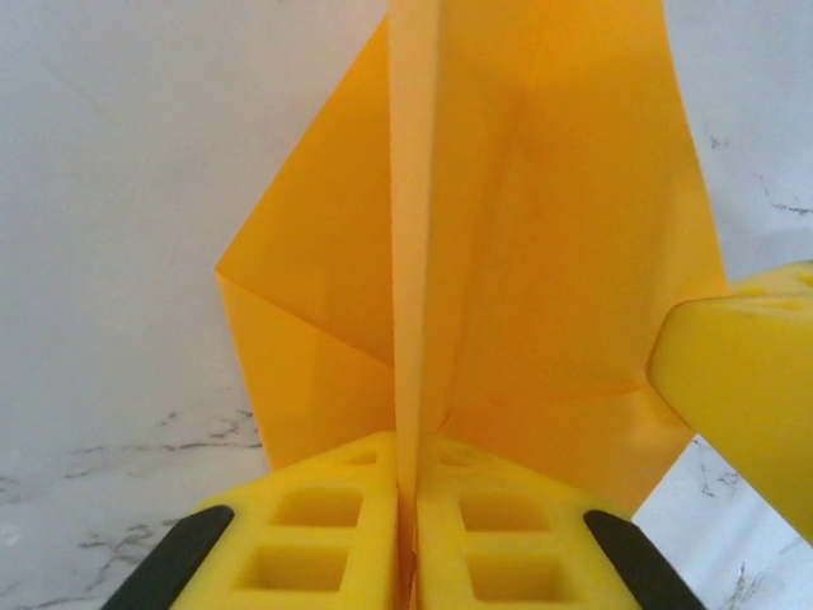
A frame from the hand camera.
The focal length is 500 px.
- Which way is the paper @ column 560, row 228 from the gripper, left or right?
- right
